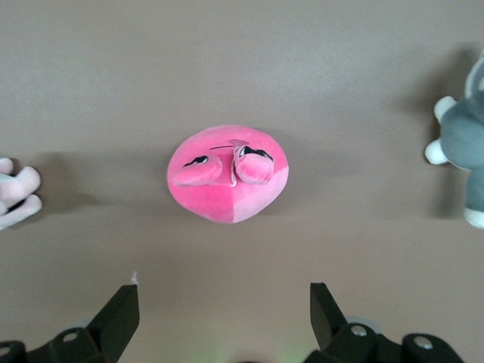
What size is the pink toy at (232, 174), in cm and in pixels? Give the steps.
True size ≈ 16.5 cm
Endpoints: (178, 147), (276, 196)
Apparent size = √((276 - 178)² + (196 - 147)²) = 110 px
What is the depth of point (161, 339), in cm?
62.8
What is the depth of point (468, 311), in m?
0.571
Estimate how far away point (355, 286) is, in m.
0.573
